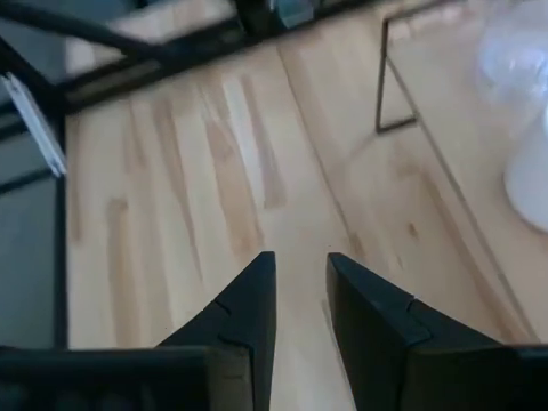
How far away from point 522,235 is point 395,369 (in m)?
0.26

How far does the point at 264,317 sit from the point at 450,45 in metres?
0.37

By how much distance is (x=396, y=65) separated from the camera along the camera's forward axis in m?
0.35

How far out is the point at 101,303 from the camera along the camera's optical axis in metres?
0.48

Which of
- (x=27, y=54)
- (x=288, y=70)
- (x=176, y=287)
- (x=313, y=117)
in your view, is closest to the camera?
(x=176, y=287)

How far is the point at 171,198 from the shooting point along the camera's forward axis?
1.713 ft

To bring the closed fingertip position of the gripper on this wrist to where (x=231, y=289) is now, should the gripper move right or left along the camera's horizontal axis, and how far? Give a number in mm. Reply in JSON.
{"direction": "left", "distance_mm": 20}

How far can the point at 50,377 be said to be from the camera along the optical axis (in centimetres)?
3.5

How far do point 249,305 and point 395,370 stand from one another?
2.9 centimetres

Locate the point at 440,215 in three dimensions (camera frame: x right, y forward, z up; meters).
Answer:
(0.195, 0.435, -0.011)

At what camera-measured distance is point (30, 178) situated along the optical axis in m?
0.59

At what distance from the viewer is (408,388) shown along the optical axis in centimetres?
6.2

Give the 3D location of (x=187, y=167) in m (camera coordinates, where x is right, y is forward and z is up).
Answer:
(-0.124, 0.537, 0.055)

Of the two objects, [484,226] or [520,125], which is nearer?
[484,226]

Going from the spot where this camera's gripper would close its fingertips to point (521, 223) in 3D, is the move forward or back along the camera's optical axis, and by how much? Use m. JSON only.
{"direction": "forward", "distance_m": 0.164}

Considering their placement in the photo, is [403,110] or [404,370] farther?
[403,110]

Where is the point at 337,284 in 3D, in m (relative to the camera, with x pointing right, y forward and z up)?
(0.016, 0.096, -0.020)

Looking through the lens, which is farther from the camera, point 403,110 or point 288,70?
point 288,70

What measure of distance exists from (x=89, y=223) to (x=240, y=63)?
0.34m

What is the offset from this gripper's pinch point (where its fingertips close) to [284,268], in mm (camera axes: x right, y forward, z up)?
(2, 340, -58)

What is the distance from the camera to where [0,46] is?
49.9cm

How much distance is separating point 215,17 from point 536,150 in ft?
1.86

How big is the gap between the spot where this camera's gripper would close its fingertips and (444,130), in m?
0.26

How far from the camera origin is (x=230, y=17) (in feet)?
2.00

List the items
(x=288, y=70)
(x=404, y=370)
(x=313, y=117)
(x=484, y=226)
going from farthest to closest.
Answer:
(x=288, y=70)
(x=313, y=117)
(x=484, y=226)
(x=404, y=370)

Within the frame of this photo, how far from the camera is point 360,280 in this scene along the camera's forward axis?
8.7 centimetres

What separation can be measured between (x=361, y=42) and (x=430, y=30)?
0.701 feet
